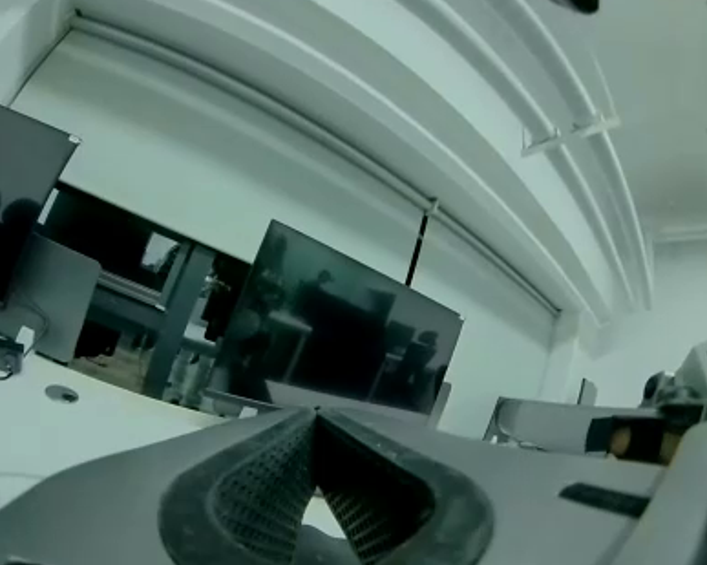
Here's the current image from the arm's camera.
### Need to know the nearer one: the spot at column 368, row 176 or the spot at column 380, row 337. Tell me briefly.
The spot at column 380, row 337 is closer.

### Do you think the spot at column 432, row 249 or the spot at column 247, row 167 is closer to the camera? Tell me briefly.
The spot at column 247, row 167 is closer.

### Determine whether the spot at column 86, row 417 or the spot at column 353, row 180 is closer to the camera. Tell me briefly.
The spot at column 86, row 417, by the look of it.

